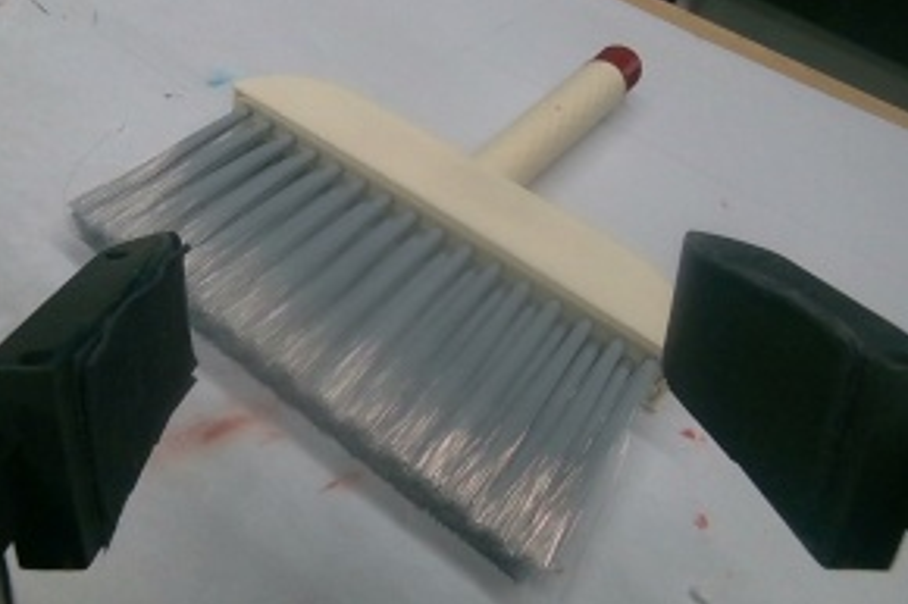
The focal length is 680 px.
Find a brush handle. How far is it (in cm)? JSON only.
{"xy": [558, 120], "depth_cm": 25.3}
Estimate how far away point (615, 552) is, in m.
0.158
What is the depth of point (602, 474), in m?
0.160
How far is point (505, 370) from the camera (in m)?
0.173
